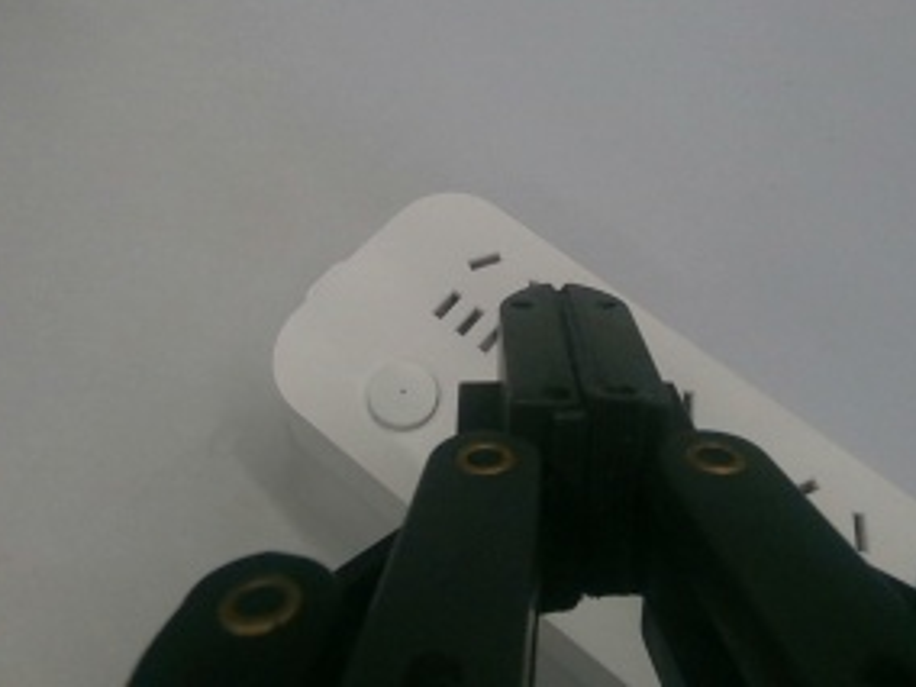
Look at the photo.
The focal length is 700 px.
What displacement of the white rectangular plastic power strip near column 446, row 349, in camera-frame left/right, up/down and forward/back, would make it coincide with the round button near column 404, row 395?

8 mm left, 9 mm down, 7 mm back

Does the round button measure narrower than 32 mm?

yes

